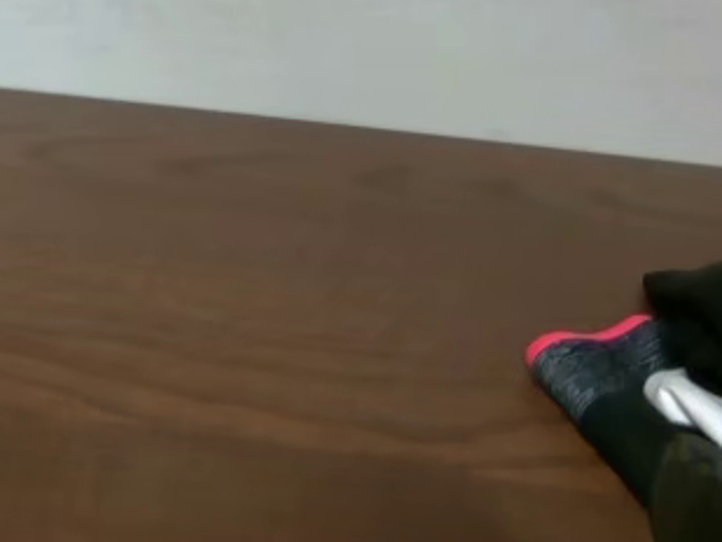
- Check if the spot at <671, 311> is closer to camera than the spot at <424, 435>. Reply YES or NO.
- NO.
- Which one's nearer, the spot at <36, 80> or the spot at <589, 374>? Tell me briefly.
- Closer: the spot at <589, 374>
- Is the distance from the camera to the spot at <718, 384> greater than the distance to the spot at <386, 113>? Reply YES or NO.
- NO.
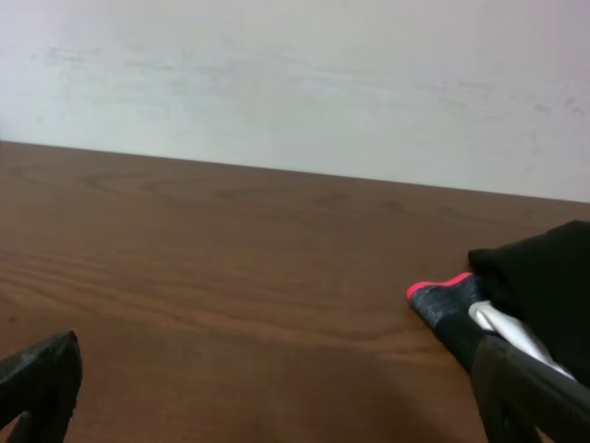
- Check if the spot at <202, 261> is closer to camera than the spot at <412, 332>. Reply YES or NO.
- NO.
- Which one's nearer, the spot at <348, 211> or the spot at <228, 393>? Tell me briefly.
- Closer: the spot at <228, 393>
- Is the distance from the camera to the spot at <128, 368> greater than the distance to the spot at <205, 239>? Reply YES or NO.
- NO.
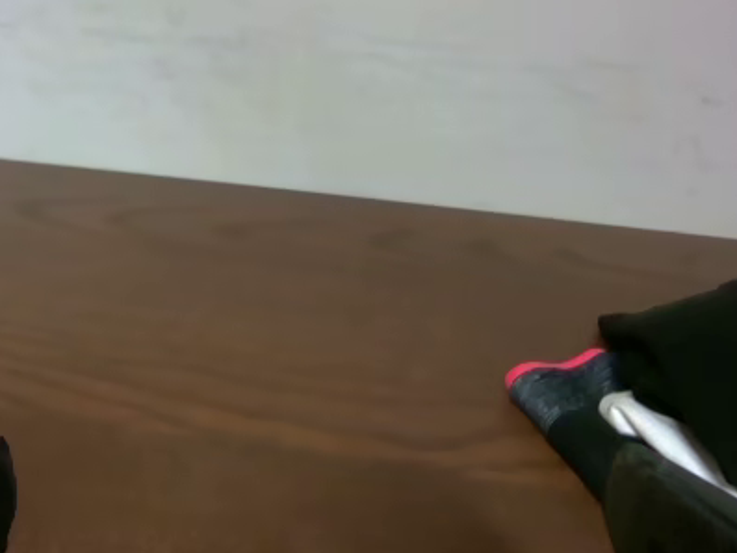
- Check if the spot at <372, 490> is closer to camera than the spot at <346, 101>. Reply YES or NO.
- YES.
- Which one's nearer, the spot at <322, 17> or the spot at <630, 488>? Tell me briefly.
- Closer: the spot at <630, 488>
